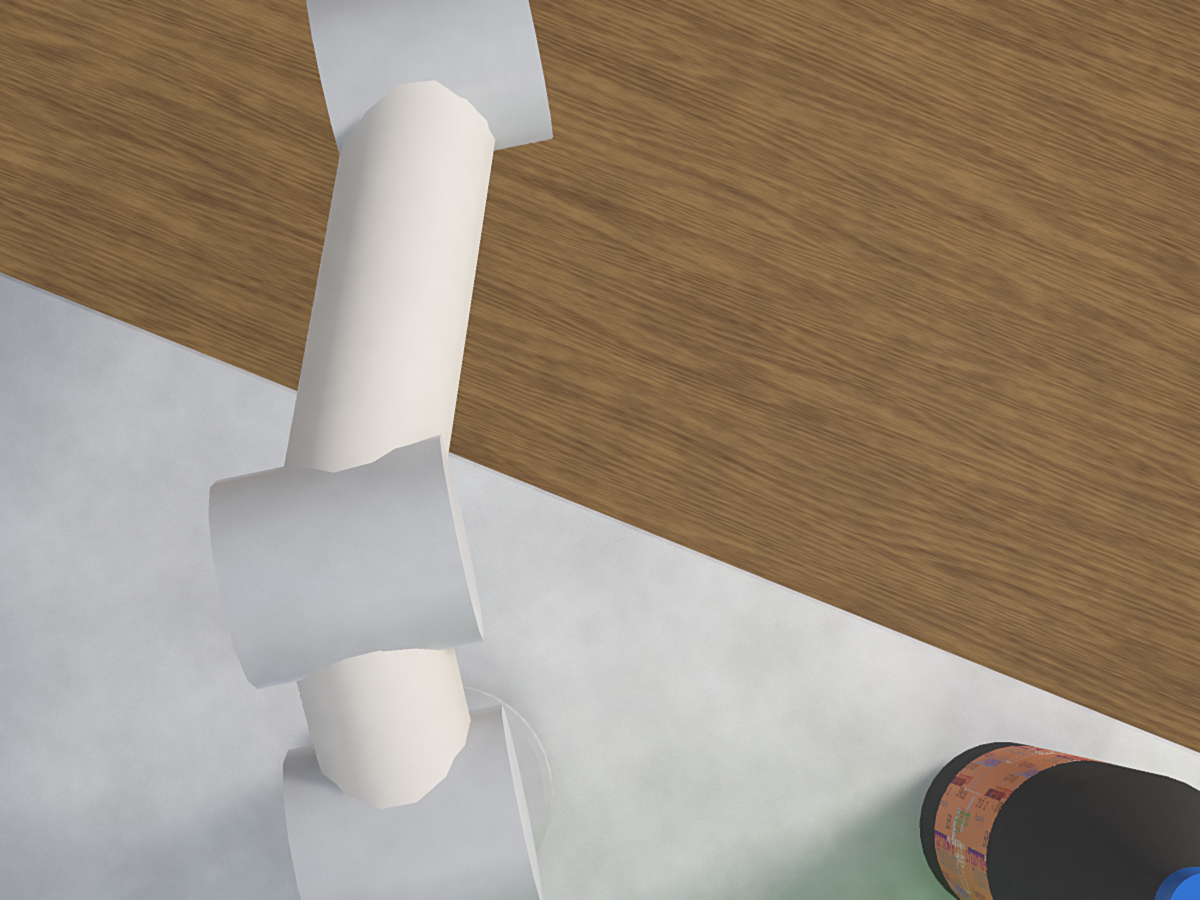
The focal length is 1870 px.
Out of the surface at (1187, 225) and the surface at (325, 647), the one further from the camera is the surface at (1187, 225).
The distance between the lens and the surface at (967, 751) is 0.96 meters.
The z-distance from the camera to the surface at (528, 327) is 1.90 meters.
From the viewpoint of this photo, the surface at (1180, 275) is 1.92 meters away.
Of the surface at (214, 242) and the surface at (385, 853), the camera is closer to the surface at (385, 853).
